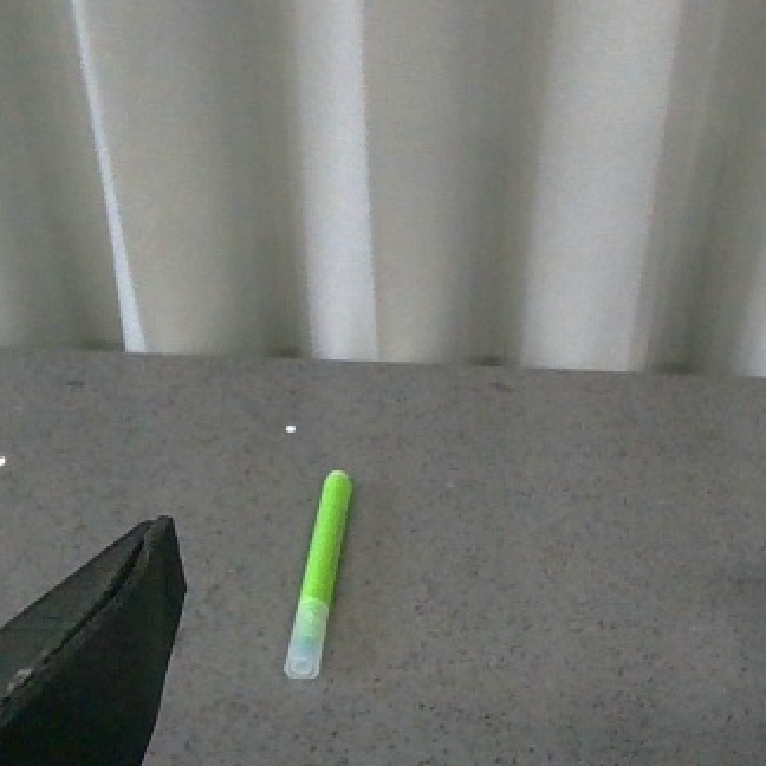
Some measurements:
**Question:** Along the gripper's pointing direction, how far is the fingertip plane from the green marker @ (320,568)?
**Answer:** 27.7 centimeters

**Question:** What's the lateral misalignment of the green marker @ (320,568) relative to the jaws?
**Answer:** left 8.2 centimeters

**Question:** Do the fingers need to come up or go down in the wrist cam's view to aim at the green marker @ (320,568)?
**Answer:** down

